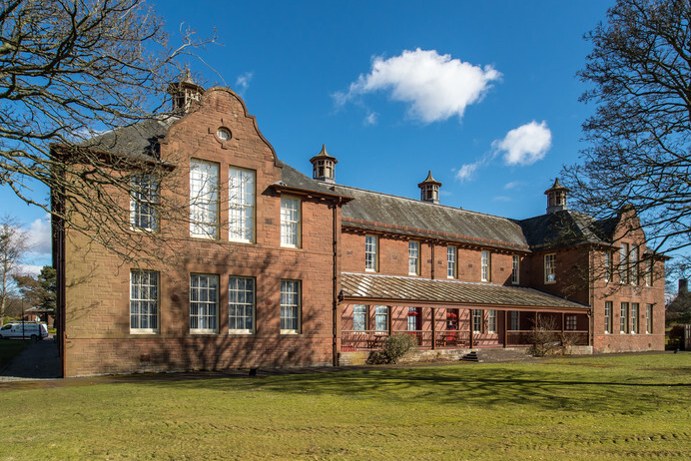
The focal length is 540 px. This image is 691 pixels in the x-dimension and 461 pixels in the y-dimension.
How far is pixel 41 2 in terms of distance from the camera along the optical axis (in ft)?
28.9

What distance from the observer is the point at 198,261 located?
61.0ft

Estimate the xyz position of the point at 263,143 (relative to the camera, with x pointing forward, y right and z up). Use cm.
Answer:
(2078, -322, 341)

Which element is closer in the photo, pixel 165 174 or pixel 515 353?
pixel 165 174

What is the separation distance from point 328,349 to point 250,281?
14.8 ft

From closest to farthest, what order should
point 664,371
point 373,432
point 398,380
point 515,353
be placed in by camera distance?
point 373,432, point 398,380, point 664,371, point 515,353

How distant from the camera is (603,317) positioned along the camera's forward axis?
33.9 metres

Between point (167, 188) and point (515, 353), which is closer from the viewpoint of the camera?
point (167, 188)

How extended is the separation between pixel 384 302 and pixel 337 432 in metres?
14.6

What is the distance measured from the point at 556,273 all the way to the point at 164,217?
99.2ft

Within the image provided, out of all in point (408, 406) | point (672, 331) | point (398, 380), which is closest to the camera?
point (408, 406)

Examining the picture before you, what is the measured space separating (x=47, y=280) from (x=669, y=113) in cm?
6460

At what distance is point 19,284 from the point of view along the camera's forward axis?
213 ft

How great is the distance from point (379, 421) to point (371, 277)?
16964 millimetres

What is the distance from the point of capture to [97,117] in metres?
9.27

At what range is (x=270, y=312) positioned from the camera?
20362 mm

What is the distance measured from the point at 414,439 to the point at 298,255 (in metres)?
13.7

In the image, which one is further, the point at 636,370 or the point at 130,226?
the point at 636,370

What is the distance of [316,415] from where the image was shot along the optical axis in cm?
1003

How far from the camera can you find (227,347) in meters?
19.2

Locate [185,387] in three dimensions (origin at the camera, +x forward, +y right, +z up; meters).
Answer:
(13.94, -4.17, -4.09)

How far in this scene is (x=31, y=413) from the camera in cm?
997

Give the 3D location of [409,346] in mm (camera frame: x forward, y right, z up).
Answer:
(23224, 2763, -5004)
